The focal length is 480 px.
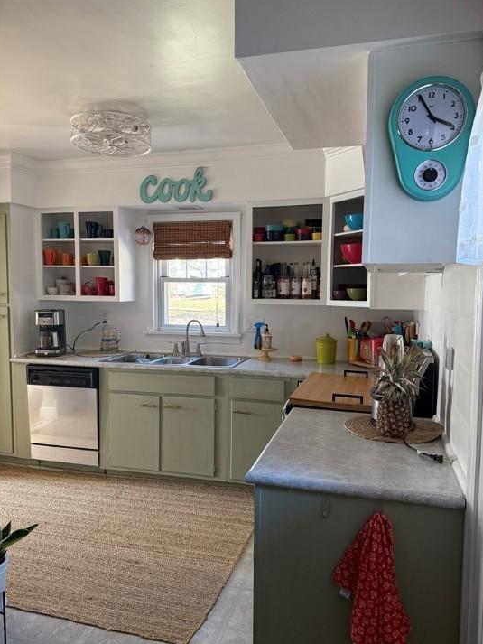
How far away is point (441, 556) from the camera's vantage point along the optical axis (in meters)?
1.40

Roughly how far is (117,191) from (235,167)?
100 cm

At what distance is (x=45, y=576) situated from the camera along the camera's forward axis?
242 cm

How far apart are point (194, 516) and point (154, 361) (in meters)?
1.27

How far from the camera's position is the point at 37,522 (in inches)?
118

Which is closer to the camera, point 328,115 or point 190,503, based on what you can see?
point 328,115

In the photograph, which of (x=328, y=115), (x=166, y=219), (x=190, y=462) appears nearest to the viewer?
(x=328, y=115)

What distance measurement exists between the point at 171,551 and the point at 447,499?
1.79 meters

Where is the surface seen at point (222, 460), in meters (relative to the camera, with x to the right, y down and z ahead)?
(-0.14, 1.01, 3.48)

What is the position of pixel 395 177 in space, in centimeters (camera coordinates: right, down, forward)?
(45, -42, 139)

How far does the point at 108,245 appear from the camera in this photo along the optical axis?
4.33m

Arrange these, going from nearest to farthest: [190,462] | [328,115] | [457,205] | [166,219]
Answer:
[457,205] → [328,115] → [190,462] → [166,219]

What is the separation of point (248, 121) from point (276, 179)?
1.99ft

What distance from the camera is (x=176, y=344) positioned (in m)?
4.07

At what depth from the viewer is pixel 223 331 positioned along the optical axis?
408cm

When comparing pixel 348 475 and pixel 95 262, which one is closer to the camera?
pixel 348 475

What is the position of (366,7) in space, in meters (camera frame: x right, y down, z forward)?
(0.34, -0.85, 1.30)

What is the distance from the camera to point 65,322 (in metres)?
4.36

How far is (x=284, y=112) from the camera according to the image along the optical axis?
1.78 metres

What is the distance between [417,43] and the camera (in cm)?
133

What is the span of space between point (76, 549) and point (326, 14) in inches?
109

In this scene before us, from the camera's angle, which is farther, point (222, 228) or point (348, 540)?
point (222, 228)

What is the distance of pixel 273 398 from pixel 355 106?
208cm
